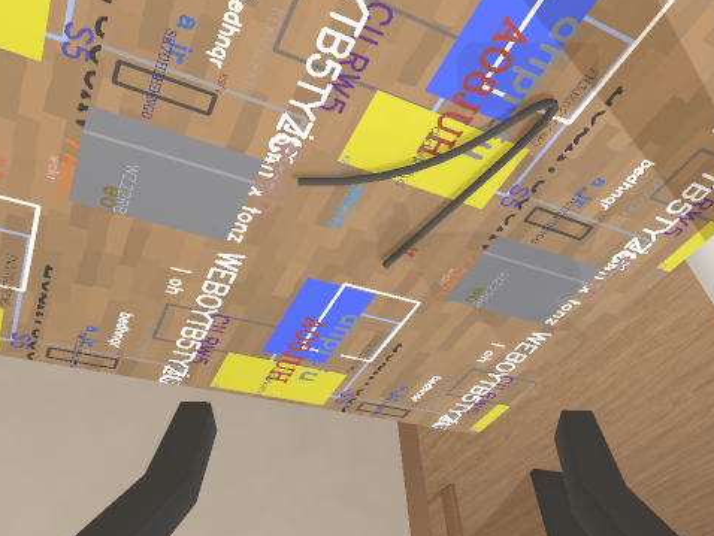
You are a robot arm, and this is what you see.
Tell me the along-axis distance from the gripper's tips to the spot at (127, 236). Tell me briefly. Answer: Still 0.242 metres.
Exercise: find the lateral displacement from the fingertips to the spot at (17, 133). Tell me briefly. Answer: Estimate: 0.222 metres to the left.
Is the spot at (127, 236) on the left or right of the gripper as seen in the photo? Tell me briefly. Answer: The answer is left.
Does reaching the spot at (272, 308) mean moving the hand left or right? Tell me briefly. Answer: My answer: left.
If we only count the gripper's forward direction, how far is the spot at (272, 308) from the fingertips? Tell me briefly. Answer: 0.265 metres more.
